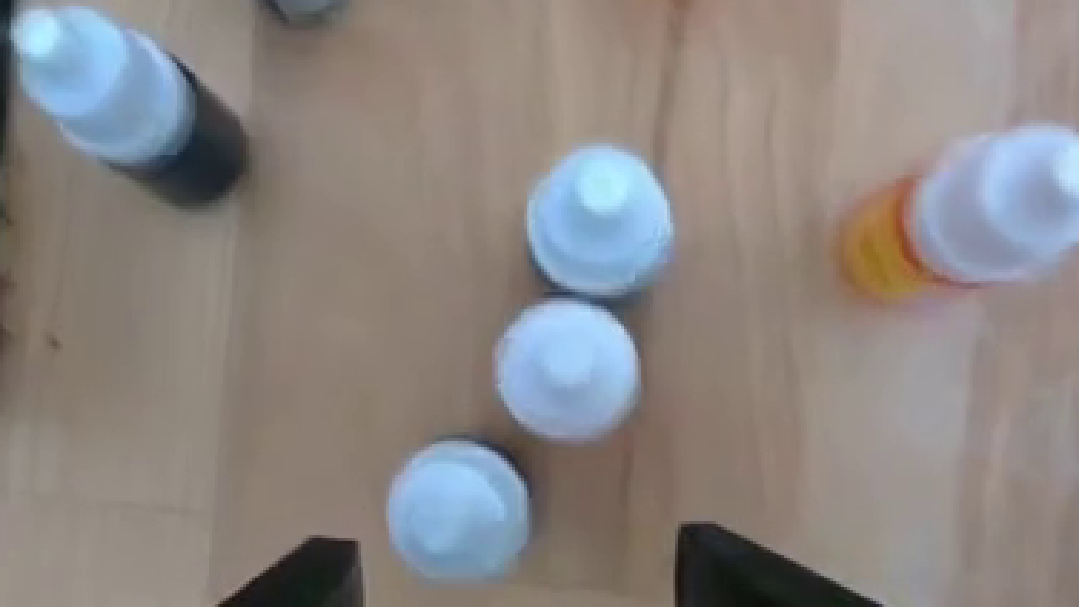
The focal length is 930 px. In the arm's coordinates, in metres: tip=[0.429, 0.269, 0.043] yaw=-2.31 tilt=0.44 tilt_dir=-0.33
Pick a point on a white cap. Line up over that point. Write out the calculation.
White cap: at (565, 353)
Spot straight below the gripper: (526, 553)
Gap right in the image ~ 0.005 m
Gap up in the image ~ 0.024 m
Image right, in the arm's axes = (cos(yaw), sin(yaw)) = (cos(-2.31), sin(-2.31)) = (-0.674, -0.739)
Image up, in the arm's axes = (-sin(yaw), cos(yaw)) = (0.739, -0.674)
Move = gap right * image right + gap up * image up = 0.005 * (-0.674, -0.739) + 0.024 * (0.739, -0.674) = (0.014, -0.020) m
Target = tip + move = (0.429, 0.269) + (0.014, -0.020) = (0.443, 0.249) m
Distance to move = sqrt(0.014**2 + (-0.020)**2) = 0.024 m
Lined up already (within 0.02 m)? 0.024 >= 0.02, so no
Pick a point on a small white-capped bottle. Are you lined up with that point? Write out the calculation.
Small white-capped bottle: at (596, 213)
Spot straight below the gripper: (526, 553)
Gap right in the image ~ 0.009 m
Gap up in the image ~ 0.039 m
Image right, in the arm's axes = (cos(yaw), sin(yaw)) = (cos(-2.31), sin(-2.31)) = (-0.674, -0.739)
Image up, in the arm's axes = (-sin(yaw), cos(yaw)) = (0.739, -0.674)
Move = gap right * image right + gap up * image up = 0.009 * (-0.674, -0.739) + 0.039 * (0.739, -0.674) = (0.023, -0.033) m
Target = tip + move = (0.429, 0.269) + (0.023, -0.033) = (0.452, 0.236) m
Distance to move = sqrt(0.023**2 + (-0.033)**2) = 0.040 m
Lined up (within 0.02 m)? 0.040 >= 0.02, so no
